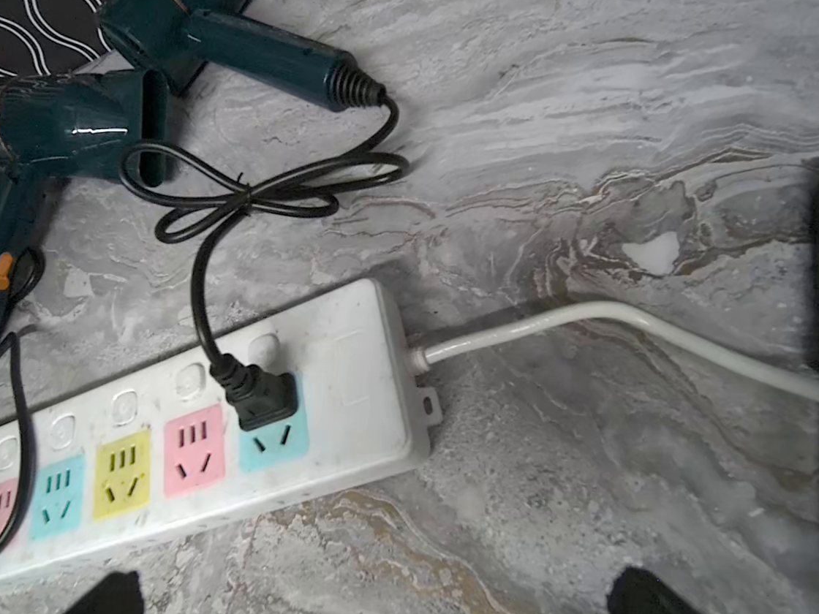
Which way do you shift the gripper sideways to widen the gap between it and the black plug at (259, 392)?

right

What is the camera-frame offset (left/right, up/down, forward/back) of the power strip at (152, 468) relative to the black plug at (259, 392)? Use inches.

left 2.3 / down 1.5 / forward 1.3

